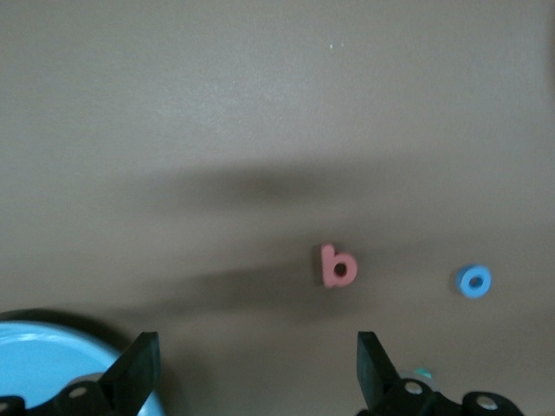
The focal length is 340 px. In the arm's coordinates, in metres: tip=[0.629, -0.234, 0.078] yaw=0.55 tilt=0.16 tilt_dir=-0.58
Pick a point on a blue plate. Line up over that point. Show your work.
Blue plate: at (39, 368)
Spot straight below the gripper: (258, 268)
Offset right in the image ≈ -0.163 m
Offset up in the image ≈ -0.067 m
Image right, in the arm's axes = (cos(yaw), sin(yaw)) = (cos(0.55), sin(0.55)) = (0.853, 0.523)
Image up, in the arm's axes = (-sin(yaw), cos(yaw)) = (-0.523, 0.853)
Move = offset right × image right + offset up × image up = -0.163 × (0.853, 0.523) + (-0.067) × (-0.523, 0.853) = (-0.104, -0.142) m
Goal = tip + move = (0.629, -0.234) + (-0.104, -0.142) = (0.525, -0.376) m
Distance to move = √((-0.104)² + (-0.142)²) = 0.176 m
Lined up already (within 0.02 m)? 0.176 ≥ 0.02, so no
